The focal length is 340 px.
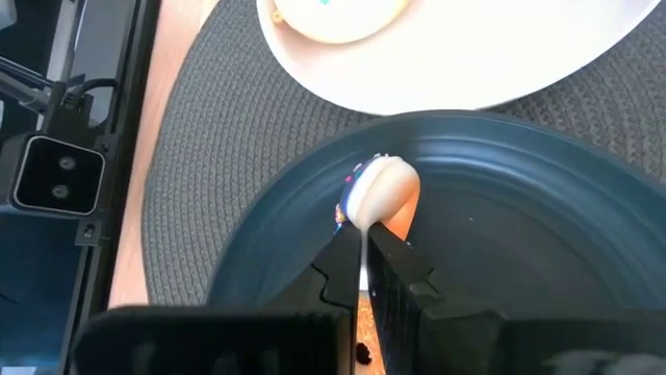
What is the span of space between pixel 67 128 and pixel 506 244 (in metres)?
0.263

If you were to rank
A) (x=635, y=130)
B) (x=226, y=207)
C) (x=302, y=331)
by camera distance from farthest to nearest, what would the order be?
(x=226, y=207)
(x=635, y=130)
(x=302, y=331)

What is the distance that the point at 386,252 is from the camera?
8.4cm

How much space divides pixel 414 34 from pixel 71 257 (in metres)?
0.266

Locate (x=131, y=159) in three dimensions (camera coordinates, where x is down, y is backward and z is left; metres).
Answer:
(-0.020, -0.243, 0.146)

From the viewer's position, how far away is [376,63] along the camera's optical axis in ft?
0.544

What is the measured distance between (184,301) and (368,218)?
141 mm

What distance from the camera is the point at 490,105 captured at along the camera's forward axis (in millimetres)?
131

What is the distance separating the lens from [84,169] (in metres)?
0.218

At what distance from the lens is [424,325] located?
62 millimetres

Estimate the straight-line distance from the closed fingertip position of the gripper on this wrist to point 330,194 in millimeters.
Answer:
51

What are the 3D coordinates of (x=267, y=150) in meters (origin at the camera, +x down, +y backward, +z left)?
(-0.022, -0.196, 0.038)

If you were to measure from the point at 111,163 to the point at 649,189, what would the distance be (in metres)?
0.284

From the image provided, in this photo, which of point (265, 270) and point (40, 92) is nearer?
point (265, 270)

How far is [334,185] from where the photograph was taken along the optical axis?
6.12 inches

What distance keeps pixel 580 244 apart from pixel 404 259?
0.085 meters

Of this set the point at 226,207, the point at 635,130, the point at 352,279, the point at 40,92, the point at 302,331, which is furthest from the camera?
the point at 40,92

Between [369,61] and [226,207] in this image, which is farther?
[226,207]

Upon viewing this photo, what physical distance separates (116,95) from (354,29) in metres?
0.194

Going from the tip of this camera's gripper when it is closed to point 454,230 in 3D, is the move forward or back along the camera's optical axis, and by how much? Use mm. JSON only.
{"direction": "forward", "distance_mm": 31}

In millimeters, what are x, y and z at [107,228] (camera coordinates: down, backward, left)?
(28, -228, 153)

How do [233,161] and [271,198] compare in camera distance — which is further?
[233,161]

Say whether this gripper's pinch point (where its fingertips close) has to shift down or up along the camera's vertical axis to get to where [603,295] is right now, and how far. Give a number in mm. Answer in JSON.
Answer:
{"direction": "down", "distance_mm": 19}

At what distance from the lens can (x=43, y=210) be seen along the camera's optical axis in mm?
197

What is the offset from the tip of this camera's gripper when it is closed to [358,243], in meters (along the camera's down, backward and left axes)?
(-0.004, 0.020, 0.004)

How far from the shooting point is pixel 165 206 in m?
0.216

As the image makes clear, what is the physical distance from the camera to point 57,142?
0.674ft
